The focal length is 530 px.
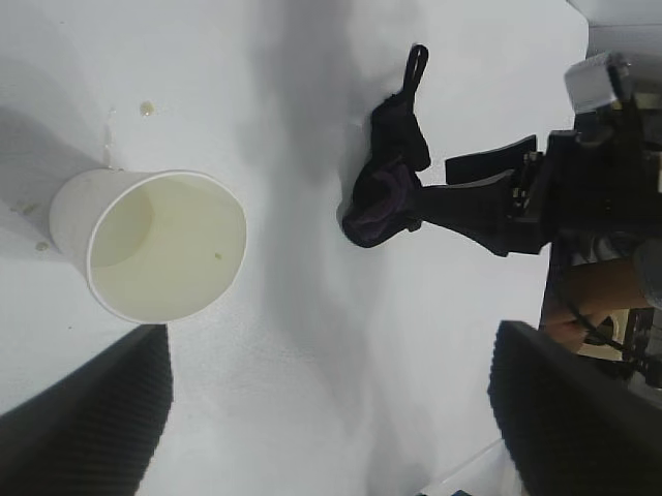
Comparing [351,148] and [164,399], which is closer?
[164,399]

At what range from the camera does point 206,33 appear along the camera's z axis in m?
0.298

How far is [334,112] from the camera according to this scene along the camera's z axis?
382 mm

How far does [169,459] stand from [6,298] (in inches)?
5.93

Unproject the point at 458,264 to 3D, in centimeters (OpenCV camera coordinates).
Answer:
(12.7, 3.3, 55.8)

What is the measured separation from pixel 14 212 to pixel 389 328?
32.5 cm

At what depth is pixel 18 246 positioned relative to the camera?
251 millimetres

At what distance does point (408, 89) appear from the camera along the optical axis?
424mm

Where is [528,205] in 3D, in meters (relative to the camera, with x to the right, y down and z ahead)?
(0.100, -0.014, 0.281)

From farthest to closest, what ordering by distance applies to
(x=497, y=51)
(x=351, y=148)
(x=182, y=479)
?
1. (x=497, y=51)
2. (x=351, y=148)
3. (x=182, y=479)

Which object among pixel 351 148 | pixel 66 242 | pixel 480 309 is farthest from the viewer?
pixel 480 309

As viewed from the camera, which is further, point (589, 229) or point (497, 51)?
point (497, 51)

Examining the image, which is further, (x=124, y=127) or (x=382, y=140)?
(x=382, y=140)

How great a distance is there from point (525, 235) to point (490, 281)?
35.2 cm

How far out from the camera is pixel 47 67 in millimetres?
245

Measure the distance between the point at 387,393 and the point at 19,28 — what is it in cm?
41.2

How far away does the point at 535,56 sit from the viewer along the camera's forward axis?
591mm

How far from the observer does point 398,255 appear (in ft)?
1.561

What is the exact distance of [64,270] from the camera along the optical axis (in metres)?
0.268

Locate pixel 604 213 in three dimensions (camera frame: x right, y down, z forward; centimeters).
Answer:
(13.6, -1.0, 27.2)

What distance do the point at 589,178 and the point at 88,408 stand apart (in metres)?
0.261

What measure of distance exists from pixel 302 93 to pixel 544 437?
11.66 inches

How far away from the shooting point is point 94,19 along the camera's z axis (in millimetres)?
255
